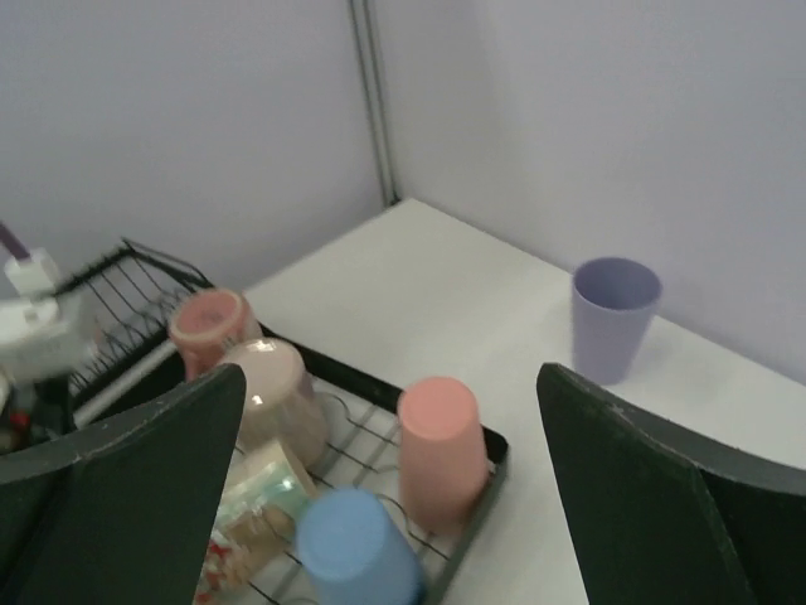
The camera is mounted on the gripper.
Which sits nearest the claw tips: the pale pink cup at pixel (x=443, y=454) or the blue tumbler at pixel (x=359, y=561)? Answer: The blue tumbler
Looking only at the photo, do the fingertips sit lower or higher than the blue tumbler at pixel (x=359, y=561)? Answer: Higher
